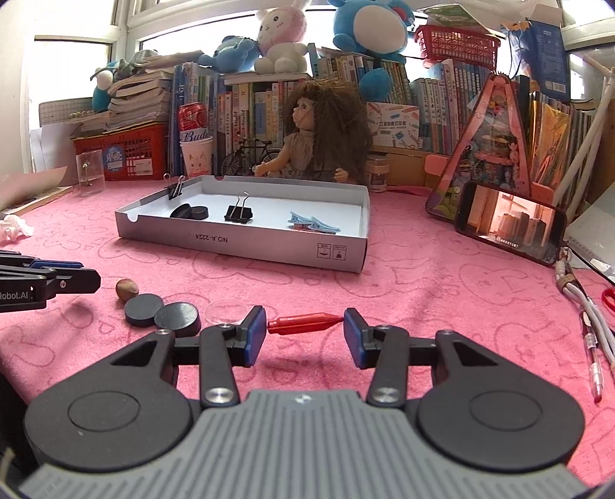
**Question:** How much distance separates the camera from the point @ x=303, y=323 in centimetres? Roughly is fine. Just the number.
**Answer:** 15

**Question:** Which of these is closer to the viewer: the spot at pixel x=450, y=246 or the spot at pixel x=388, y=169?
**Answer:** spot at pixel x=450, y=246

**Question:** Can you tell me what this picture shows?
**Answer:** A black gripper holds a small shiny orange-red object above a pink-covered table, with a shallow tray, books, and toys behind it.

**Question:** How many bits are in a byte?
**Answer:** Eight bits

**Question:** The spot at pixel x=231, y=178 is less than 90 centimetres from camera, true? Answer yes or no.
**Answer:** yes

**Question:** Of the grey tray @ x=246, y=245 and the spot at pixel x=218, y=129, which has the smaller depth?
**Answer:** grey tray @ x=246, y=245

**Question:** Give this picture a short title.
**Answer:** Gripper over a cluttered pink table

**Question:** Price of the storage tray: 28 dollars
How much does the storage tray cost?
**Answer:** The storage tray costs 28 dollars.

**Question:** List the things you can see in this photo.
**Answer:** There are books, stuffed toys, a doll, red baskets, a shallow tray with binder clips, a phone, and black gripper parts on a pink table.

